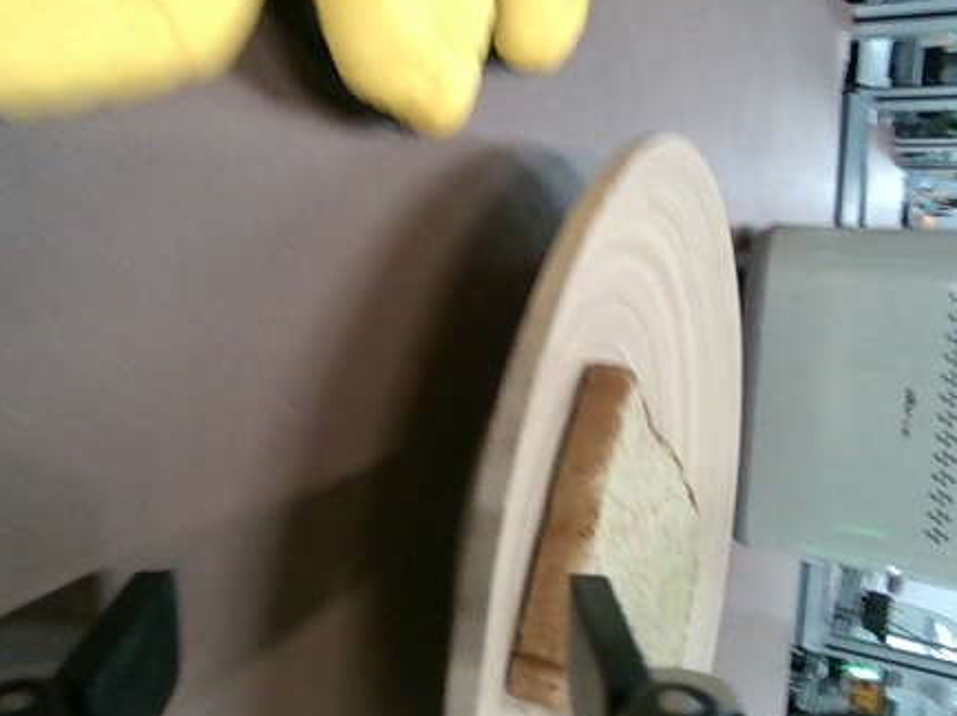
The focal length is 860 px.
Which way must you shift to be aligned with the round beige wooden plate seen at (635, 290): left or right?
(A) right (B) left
A

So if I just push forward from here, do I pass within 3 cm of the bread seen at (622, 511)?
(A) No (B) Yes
A

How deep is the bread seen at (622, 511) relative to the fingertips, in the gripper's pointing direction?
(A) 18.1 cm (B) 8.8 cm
B

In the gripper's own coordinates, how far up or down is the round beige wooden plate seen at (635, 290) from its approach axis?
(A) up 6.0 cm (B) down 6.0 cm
A

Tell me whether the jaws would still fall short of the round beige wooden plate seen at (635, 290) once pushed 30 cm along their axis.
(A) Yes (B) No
B

